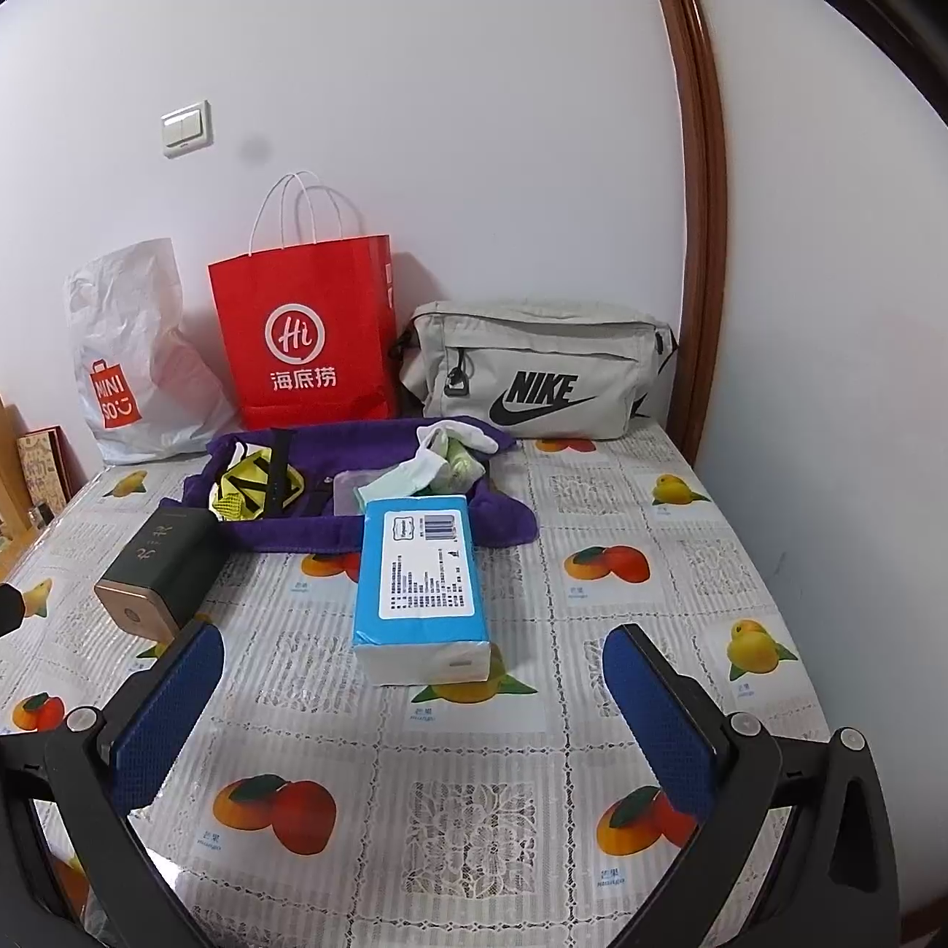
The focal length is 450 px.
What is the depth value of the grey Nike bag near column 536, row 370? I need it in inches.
21 inches
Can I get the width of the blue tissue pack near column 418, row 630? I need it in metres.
0.09 metres
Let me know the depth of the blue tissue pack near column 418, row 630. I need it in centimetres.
28 centimetres
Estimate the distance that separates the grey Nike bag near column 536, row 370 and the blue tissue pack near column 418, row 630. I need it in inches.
15 inches
